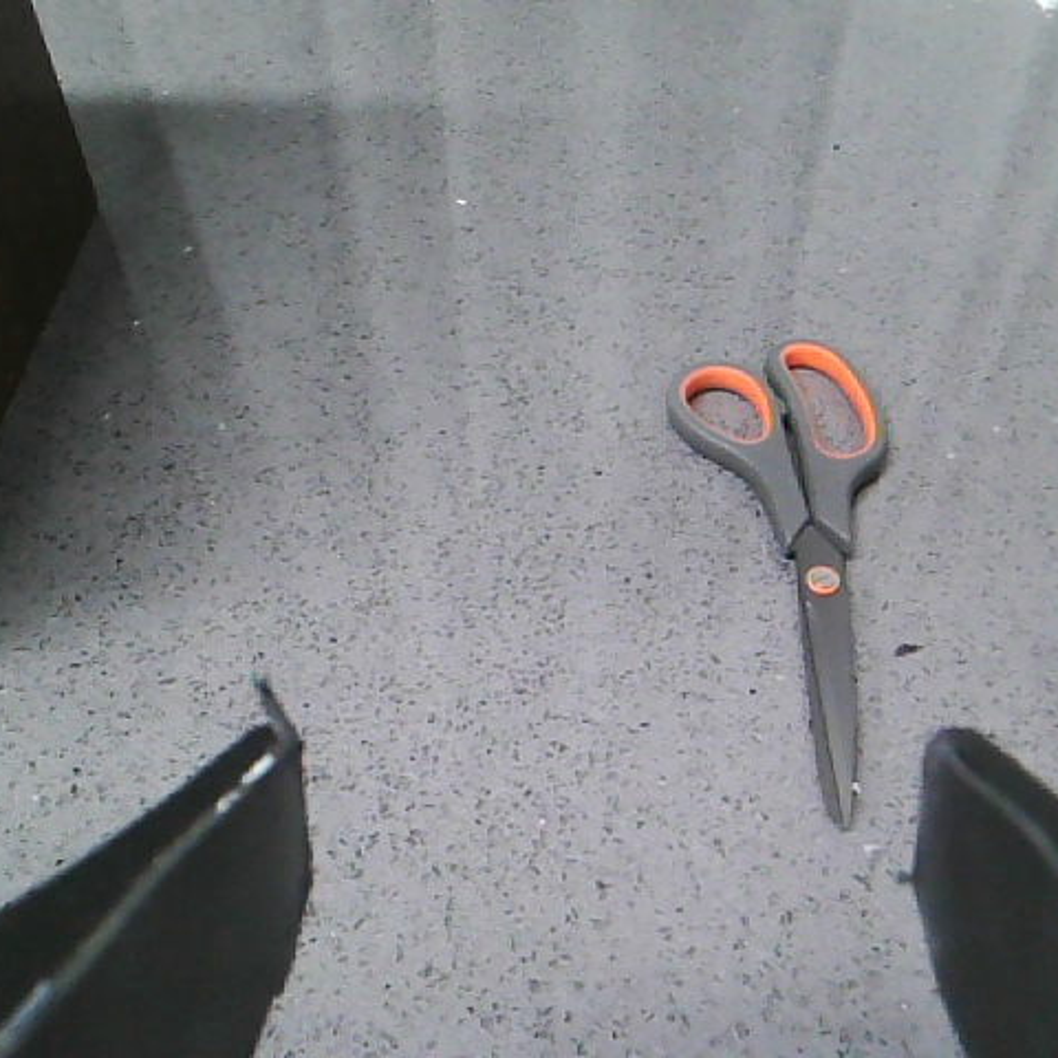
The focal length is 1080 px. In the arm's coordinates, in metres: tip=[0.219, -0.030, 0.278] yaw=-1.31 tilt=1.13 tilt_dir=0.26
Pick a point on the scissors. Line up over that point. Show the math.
Scissors: at (807, 479)
Going straight down, the gripper lands: below the picture
Error right in the picture: about 0.066 m
Error up in the picture: about 0.207 m
Picture right, in the arm's axes = (cos(yaw), sin(yaw)) = (cos(-1.31), sin(-1.31)) = (0.258, -0.966)
Picture up, in the arm's axes = (-sin(yaw), cos(yaw)) = (0.966, 0.258)
Move = error right * picture right + error up * picture up = 0.066 * (0.258, -0.966) + 0.207 * (0.966, 0.258) = (0.217, -0.010) m
Goal = tip + move = (0.219, -0.030) + (0.217, -0.010) = (0.436, -0.040) m
Distance to move = sqrt(0.217^2 + (-0.010)^2) = 0.217 m
Lined up to begin with (within 0.02 m)? 0.217 >= 0.02, so no
